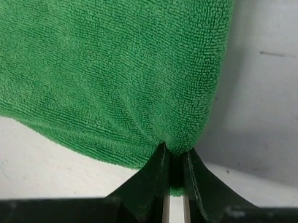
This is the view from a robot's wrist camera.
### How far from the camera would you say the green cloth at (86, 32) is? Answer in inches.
5.4 in

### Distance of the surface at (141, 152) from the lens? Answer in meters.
0.156 m

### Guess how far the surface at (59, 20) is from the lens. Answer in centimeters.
14.2 cm

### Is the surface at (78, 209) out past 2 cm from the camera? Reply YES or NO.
YES

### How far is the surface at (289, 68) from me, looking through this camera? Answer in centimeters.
10.7 cm

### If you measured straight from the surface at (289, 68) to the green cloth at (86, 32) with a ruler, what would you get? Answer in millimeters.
91 mm

